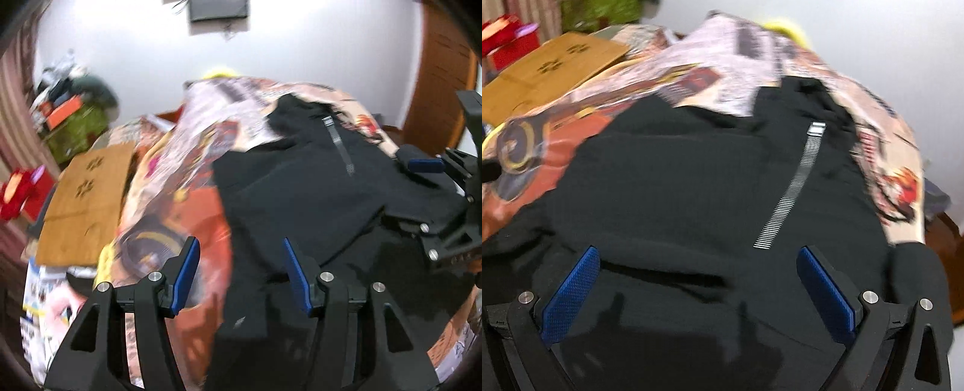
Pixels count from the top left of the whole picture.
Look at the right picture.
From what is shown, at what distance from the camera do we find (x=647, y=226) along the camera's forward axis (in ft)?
0.716

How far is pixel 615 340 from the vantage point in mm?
149

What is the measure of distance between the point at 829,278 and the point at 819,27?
1365 mm

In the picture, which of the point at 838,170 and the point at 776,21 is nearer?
the point at 838,170

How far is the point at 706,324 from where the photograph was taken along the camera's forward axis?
0.180 metres

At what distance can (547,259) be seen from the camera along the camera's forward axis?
6.98 inches

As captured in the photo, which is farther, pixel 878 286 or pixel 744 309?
pixel 878 286

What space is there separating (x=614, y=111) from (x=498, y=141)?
20.6 cm

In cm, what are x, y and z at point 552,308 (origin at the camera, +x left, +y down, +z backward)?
(5.7, 4.1, -5.7)

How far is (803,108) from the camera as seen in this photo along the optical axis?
0.326 meters

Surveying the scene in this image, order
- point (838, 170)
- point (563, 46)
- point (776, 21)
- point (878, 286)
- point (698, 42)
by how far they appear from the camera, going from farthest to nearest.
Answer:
point (776, 21)
point (563, 46)
point (698, 42)
point (838, 170)
point (878, 286)

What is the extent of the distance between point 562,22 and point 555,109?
144.2 cm

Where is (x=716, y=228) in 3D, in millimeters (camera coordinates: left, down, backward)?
(7, 34, -235)

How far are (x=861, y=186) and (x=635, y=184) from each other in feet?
1.018

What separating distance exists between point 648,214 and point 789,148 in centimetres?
20.0

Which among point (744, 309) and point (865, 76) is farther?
point (865, 76)

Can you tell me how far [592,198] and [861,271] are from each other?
0.332 meters

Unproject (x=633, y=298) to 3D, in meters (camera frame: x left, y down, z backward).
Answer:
(0.075, 0.090, -0.177)

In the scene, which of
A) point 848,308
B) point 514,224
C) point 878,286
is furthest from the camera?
point 878,286

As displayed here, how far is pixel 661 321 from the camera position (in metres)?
0.171

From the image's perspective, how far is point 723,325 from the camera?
0.182 m

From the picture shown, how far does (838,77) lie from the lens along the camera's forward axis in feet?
1.665

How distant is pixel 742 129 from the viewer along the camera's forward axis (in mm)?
304
